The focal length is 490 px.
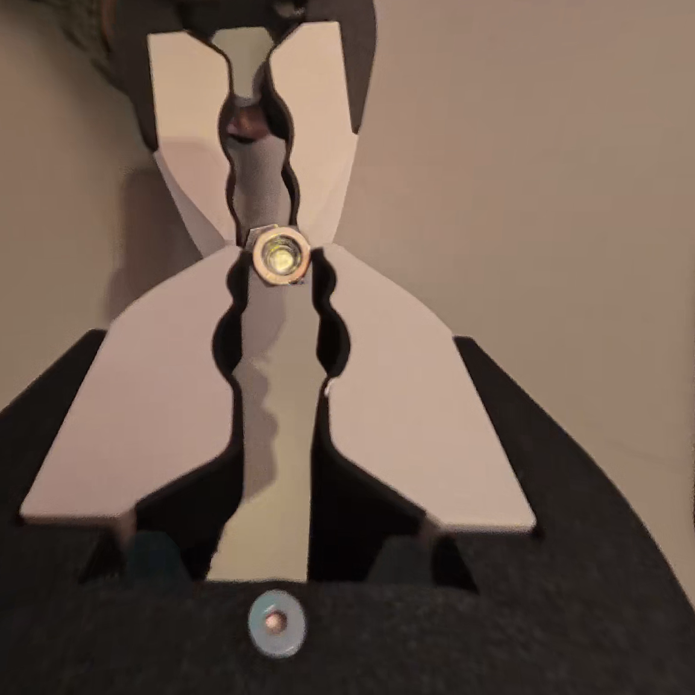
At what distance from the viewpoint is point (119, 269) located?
0.880 feet

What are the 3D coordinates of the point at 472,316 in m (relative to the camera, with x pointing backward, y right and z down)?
(-0.332, 0.079, -0.024)

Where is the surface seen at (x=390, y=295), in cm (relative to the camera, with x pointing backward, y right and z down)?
(-10.8, 0.9, -1.2)

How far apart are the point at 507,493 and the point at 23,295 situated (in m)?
0.279

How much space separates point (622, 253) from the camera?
0.364m

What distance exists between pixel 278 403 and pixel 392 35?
0.260 m

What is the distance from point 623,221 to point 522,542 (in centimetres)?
36.1

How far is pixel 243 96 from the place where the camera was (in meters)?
0.190

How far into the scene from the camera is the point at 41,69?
253 millimetres

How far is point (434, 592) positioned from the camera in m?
0.058

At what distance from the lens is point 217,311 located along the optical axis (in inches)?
3.82

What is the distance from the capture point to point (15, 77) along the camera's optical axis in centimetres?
24.9

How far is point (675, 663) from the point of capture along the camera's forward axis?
0.198 feet

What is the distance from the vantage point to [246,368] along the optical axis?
0.951 feet

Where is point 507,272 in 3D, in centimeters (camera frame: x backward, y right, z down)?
(-33.9, 10.4, -5.4)
